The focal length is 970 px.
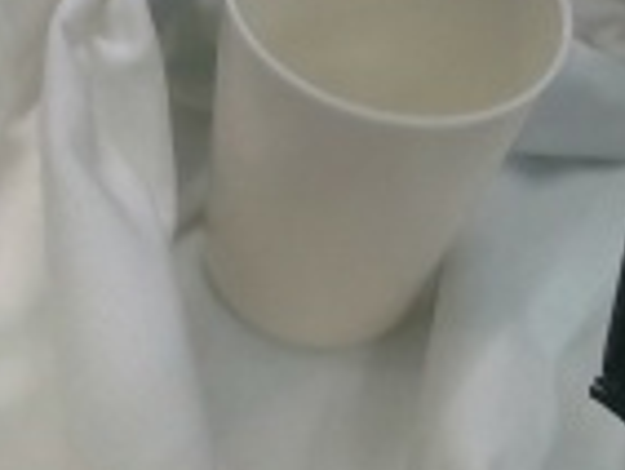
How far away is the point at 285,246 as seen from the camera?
0.233m

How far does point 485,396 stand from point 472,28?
0.093 meters

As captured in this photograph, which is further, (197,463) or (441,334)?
(441,334)

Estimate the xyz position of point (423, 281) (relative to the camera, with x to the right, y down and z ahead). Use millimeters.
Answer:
(29, 13, 262)

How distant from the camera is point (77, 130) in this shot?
7.67 inches

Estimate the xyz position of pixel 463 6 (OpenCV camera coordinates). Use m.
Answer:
(0.037, -0.057, 0.253)

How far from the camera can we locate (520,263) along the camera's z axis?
278 millimetres

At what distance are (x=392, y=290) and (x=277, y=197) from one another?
46 mm

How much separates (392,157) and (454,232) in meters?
0.051

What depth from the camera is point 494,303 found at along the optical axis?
0.264m

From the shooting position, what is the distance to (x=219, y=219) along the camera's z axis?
0.251 metres

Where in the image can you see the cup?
[374, 104]

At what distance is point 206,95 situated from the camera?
11.03 inches

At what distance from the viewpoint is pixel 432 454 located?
0.226 m

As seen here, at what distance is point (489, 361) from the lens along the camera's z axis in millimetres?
246

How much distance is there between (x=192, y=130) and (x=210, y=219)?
0.036m
